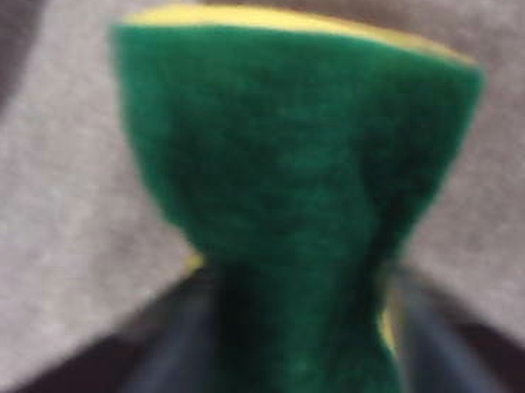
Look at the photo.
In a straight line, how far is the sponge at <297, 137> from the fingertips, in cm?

Something like 2.9 centimetres.

